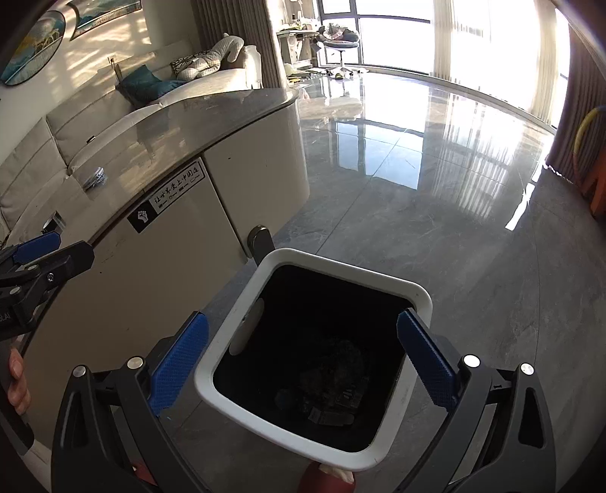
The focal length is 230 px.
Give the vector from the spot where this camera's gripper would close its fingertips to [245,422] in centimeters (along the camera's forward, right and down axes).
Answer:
(3.6, -5.3, 12.0)

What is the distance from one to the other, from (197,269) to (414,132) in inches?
52.00

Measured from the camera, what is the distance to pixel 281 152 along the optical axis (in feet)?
1.288

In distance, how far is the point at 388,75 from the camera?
7.951ft

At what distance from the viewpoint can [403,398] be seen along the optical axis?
0.164 metres

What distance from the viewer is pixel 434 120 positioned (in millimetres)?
1249

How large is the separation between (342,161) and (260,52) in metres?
1.584

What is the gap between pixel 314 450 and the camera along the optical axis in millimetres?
144

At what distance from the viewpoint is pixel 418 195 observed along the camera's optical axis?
74.3 centimetres

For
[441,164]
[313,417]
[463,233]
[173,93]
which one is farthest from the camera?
[173,93]

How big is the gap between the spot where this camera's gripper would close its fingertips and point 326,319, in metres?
0.233

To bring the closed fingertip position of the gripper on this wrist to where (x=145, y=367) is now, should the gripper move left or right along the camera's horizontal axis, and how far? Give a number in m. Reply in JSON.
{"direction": "left", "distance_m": 0.056}

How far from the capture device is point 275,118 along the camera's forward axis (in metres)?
0.339

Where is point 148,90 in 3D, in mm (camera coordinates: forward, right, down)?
(1168, -1188, -1225)

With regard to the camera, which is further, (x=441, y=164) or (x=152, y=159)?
(x=441, y=164)

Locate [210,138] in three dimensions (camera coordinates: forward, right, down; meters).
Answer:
(0.270, -0.124, -0.150)

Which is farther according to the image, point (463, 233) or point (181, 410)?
point (463, 233)

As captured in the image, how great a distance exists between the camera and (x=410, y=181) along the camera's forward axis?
0.802m

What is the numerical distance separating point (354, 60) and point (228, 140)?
12.137ft

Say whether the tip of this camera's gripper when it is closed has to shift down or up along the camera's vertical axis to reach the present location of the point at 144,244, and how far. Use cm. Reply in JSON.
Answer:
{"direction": "up", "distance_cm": 4.4}

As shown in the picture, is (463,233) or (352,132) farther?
(352,132)

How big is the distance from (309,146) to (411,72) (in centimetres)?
272.9

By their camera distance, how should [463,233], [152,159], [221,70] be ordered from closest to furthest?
[152,159] < [463,233] < [221,70]

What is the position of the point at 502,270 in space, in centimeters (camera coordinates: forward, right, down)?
(49.7, 59.1, 5.9)

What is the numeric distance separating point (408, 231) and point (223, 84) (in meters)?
1.642

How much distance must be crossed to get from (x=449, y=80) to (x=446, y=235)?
3.034 meters

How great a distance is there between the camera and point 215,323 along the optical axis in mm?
544
